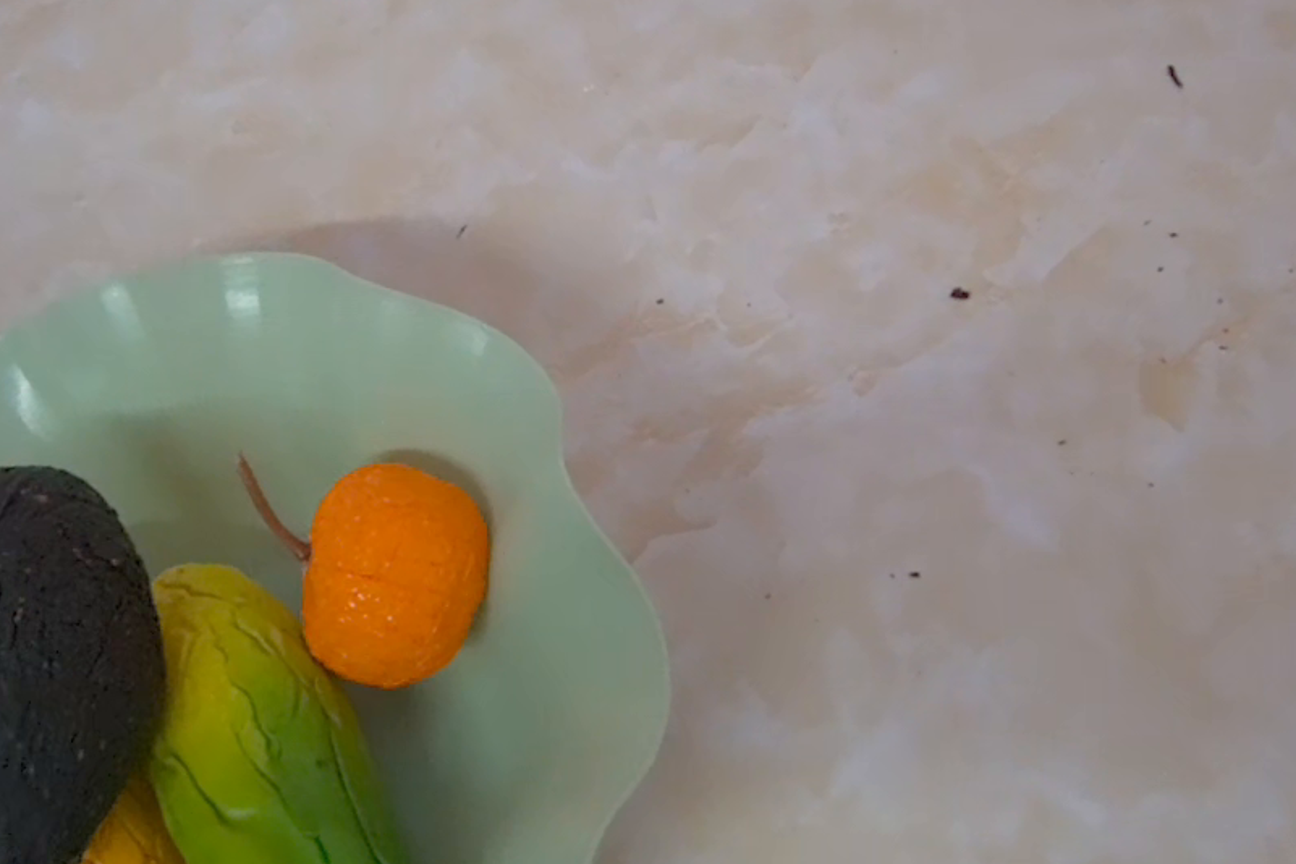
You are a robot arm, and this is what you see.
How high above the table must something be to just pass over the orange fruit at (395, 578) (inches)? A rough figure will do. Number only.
2
